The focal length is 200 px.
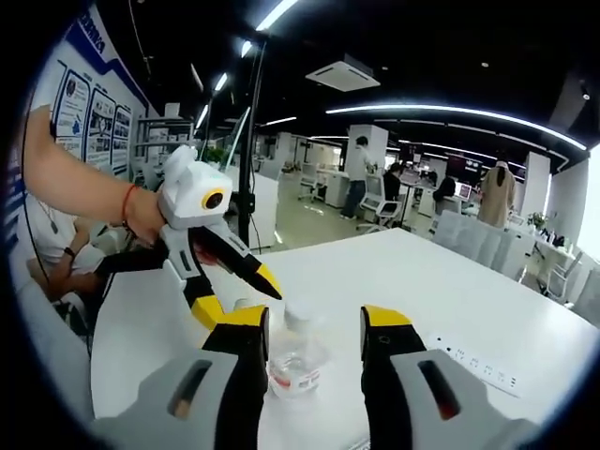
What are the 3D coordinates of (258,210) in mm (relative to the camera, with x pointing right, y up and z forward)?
(-532, 80, 1964)

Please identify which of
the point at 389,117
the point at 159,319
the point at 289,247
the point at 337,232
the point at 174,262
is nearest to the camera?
the point at 174,262

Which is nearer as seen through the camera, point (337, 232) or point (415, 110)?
point (337, 232)

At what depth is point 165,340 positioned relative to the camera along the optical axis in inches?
8.31

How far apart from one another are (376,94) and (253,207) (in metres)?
4.144

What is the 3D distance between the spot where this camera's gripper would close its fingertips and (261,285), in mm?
126

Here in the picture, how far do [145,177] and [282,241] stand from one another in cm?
192.3

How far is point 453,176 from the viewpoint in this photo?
252.0cm

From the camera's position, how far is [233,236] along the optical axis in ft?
0.786

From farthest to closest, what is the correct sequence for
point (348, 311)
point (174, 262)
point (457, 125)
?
point (457, 125)
point (348, 311)
point (174, 262)

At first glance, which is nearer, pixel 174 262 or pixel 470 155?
pixel 174 262

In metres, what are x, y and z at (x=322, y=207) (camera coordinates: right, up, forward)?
(0.269, 0.235, 4.354)

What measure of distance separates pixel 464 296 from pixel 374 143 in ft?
16.407

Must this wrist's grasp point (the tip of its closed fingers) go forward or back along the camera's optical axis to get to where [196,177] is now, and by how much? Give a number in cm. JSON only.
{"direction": "forward", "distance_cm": 3.4}

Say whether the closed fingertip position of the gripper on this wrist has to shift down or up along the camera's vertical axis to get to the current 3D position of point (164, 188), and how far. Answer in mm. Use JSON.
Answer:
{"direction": "up", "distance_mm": 86}

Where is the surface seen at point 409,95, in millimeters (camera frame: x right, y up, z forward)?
(1963, 2458, 3028)

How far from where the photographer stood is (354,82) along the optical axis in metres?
2.678

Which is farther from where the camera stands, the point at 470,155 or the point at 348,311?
the point at 470,155

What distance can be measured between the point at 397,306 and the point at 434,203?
7.850 ft

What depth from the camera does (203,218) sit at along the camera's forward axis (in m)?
0.192

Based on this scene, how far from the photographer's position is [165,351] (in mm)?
192

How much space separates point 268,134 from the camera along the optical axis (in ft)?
16.379

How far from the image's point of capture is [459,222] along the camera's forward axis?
80.7 centimetres

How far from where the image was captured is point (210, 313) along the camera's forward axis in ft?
0.468

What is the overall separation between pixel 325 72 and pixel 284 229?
8.381ft

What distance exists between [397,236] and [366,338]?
2.819 ft

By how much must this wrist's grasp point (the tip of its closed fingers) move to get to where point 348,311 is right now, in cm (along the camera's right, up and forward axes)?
(6.6, -13.7, 24.4)
